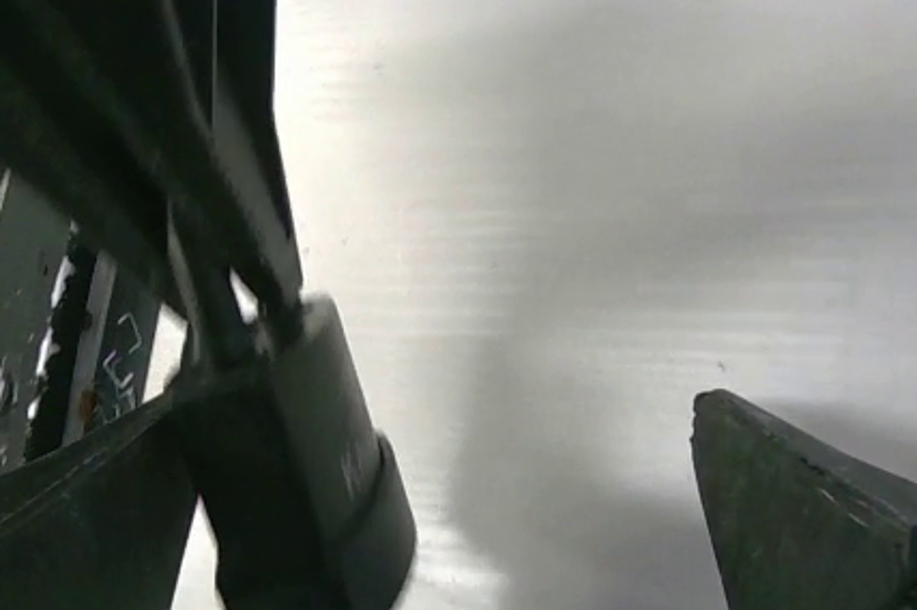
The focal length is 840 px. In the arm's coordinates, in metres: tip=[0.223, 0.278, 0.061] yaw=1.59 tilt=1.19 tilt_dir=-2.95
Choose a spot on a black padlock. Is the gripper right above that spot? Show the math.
Black padlock: pixel (306, 503)
Where the gripper would land: (546, 445)
Error right in the image ≈ -0.010 m
Error up in the image ≈ -0.017 m
Image right, in the arm's axes = (cos(yaw), sin(yaw)) = (cos(1.59), sin(1.59)) = (-0.019, 1.000)
Image up, in the arm's axes = (-sin(yaw), cos(yaw)) = (-1.000, -0.019)
Move = error right * image right + error up * image up = -0.010 * (-0.019, 1.000) + (-0.017) * (-1.000, -0.019) = (0.017, -0.010) m
New position = tip + move = (0.223, 0.278) + (0.017, -0.010) = (0.240, 0.268) m
Distance to move = sqrt(0.017^2 + (-0.010)^2) = 0.01972 m
Lined up (within 0.02 m)? 0.01972 < 0.02, so yes
